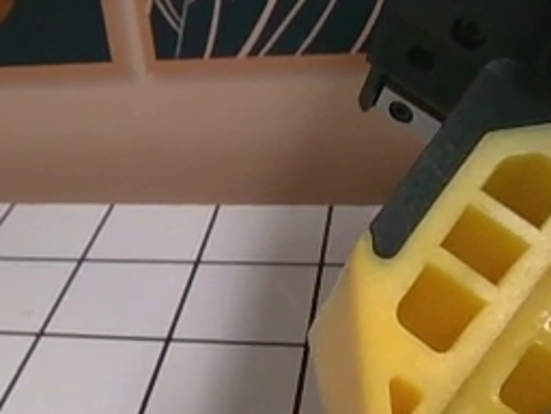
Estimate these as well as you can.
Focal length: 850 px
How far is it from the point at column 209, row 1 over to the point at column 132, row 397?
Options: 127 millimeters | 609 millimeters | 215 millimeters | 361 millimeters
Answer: 361 millimeters
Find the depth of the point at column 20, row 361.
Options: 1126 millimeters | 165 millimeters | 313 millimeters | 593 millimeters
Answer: 593 millimeters
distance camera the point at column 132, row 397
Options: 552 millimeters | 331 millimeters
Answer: 552 millimeters
